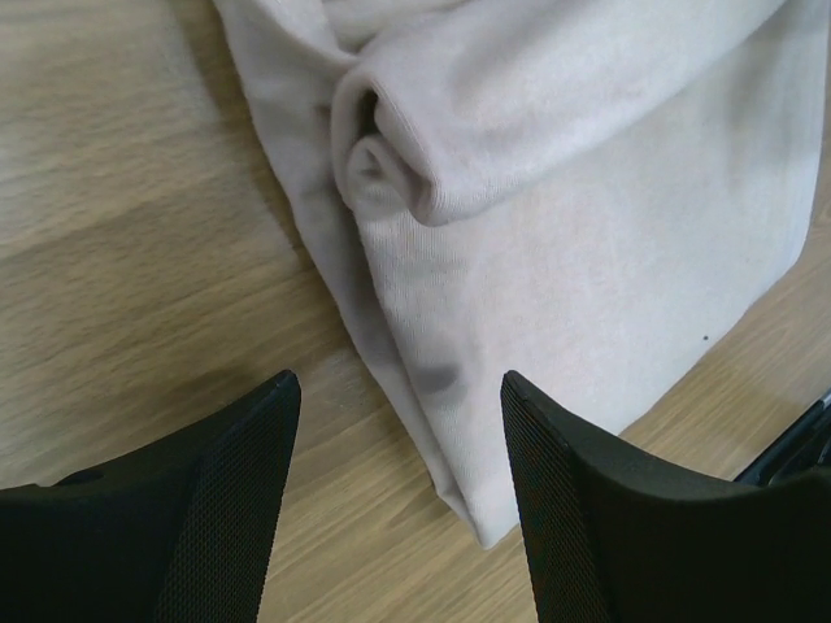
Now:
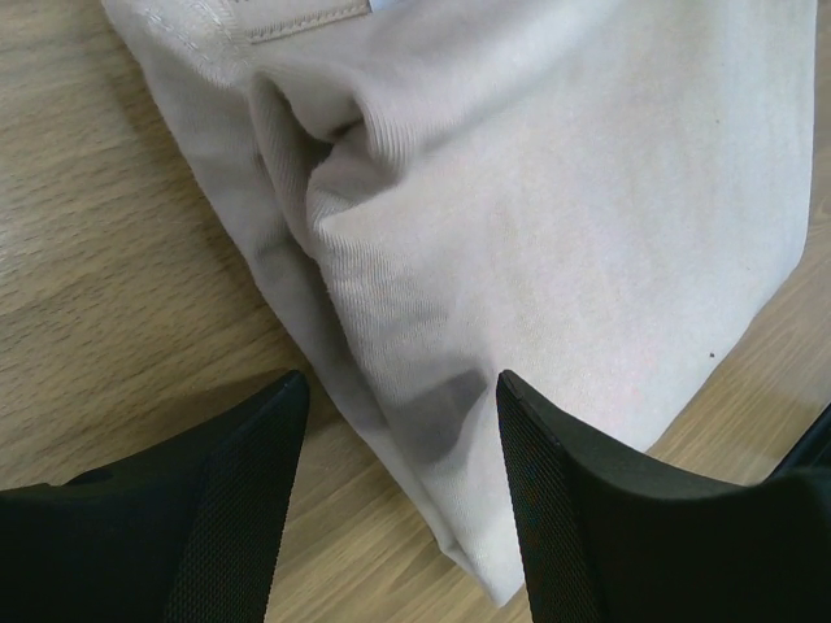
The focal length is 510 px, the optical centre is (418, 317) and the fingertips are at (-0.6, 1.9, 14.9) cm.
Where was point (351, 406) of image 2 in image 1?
[368, 349]
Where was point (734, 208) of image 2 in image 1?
[735, 202]
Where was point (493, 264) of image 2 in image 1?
[514, 229]
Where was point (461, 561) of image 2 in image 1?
[456, 506]
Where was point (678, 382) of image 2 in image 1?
[671, 359]
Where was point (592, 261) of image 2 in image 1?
[605, 236]
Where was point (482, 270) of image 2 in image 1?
[503, 232]
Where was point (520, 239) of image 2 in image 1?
[541, 208]
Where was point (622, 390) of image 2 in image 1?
[619, 359]
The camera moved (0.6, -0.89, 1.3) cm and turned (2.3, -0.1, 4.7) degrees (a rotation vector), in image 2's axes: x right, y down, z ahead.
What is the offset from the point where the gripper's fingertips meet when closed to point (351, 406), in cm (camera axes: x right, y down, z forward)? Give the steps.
In image 1: (368, 349)
Lens distortion: small
Without the rotation = (368, 349) rotated by (-2.3, 0.1, -4.7) degrees = (372, 374)
Parallax in y = 374 − 406 = -32 px
Pixels from centre = 374 − 317 = 57 px
Depth = (focal length × move down − pixels from centre × move ahead) ÷ parallax = (510 × (-0.89) − 57 × 1.3) ÷ (-32) = (-453.9 − 74.1) ÷ (-32) = -528 ÷ (-32) = 16.5 cm
Right of the camera = (x − centre x) × depth ÷ focal length = (351 − 418) × 16.5 ÷ 510 = -2.2 cm
Down from the camera = (y − centre y) × depth ÷ focal length = (406 − 317) × 16.5 ÷ 510 = 2.9 cm
Offset = (right, down, depth) − fingertips = (-2.2, 2.9, 16.5) − (-0.6, 1.9, 14.9) = (-1.6, 1.0, 1.6) cm
Between the fingers? no
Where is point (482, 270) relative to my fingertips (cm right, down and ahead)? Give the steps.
In image 1: (503, 232)
Lens distortion: small
Without the rotation = (503, 232) rotated by (-2.3, 0.1, -4.7) degrees = (497, 246)
Parallax in y = 246 − 270 = -24 px
Pixels from centre = 246 − 317 = -71 px
Depth = (focal length × move down − pixels from centre × move ahead) ÷ parallax = (510 × (-0.89) − (-71) × 1.3) ÷ (-24) = (-453.9 − (-92.3)) ÷ (-24) = -361.6 ÷ (-24) = 15.1 cm
Right of the camera = (x − centre x) × depth ÷ focal length = (482 − 418) × 15.1 ÷ 510 = 1.9 cm
Down from the camera = (y − centre y) × depth ÷ focal length = (270 − 317) × 15.1 ÷ 510 = -1.4 cm
Offset = (right, down, depth) − fingertips = (1.9, -1.4, 15.1) − (-0.6, 1.9, 14.9) = (2.5, -3.3, 0.2) cm
Between the fingers? no
